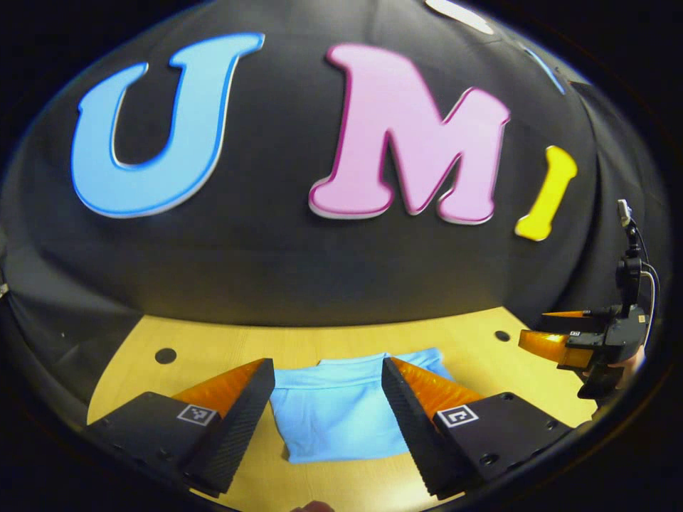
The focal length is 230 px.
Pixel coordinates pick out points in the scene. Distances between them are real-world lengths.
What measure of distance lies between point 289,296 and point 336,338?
18.1 centimetres

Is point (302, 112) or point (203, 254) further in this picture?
point (203, 254)

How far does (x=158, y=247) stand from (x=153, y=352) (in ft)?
0.974

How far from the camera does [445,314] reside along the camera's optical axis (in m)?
0.544

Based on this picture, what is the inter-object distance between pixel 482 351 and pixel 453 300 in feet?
0.597

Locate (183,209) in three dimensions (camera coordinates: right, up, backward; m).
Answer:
(-0.215, 0.074, -0.251)

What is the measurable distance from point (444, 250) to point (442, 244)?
0.061ft

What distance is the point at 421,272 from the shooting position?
1.319 ft

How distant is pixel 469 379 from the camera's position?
36.6 centimetres

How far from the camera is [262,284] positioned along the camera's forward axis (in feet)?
1.183

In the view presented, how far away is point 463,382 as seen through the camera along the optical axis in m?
0.359

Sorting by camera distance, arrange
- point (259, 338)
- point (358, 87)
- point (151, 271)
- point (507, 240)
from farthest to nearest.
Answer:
point (259, 338)
point (507, 240)
point (151, 271)
point (358, 87)

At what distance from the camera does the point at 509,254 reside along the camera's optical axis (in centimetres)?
41.7

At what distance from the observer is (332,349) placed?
1.482ft

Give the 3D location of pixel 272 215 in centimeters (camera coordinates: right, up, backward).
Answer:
(-9.1, 6.0, -28.4)

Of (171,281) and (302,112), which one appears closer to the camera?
(302,112)

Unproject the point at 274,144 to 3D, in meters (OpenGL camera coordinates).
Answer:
(-0.077, 0.150, -0.229)

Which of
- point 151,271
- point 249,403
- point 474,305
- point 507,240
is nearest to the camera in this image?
point 249,403

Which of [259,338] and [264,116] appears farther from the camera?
[259,338]

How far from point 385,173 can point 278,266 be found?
21.8 centimetres

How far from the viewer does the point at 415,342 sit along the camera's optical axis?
0.484 m

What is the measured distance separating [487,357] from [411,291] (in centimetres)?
30.5

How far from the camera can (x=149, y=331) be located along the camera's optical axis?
0.380m
